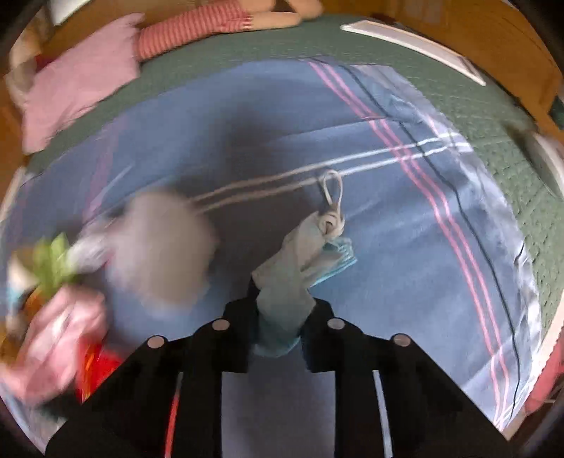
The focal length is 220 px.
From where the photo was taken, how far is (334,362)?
61 mm

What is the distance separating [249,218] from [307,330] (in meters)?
0.097

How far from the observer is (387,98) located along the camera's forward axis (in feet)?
0.684

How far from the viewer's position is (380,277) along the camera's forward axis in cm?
12.7

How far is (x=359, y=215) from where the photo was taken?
148 millimetres

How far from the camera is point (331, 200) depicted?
0.154 metres

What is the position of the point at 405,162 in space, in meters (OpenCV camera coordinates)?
(0.114, -0.060, 0.166)

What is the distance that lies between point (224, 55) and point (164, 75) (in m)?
0.143

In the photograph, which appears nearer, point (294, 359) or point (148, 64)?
point (294, 359)

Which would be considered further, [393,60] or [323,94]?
[393,60]

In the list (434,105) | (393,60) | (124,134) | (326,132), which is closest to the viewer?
(326,132)

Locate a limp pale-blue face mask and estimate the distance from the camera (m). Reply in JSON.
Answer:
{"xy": [293, 271], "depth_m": 0.094}

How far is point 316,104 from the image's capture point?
211 mm

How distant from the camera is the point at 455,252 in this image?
127 millimetres

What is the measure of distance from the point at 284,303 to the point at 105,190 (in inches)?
9.36

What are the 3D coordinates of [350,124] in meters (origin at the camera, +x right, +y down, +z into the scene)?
(0.071, -0.104, 0.191)

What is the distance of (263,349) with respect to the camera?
0.086 meters

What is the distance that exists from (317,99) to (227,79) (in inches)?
5.88
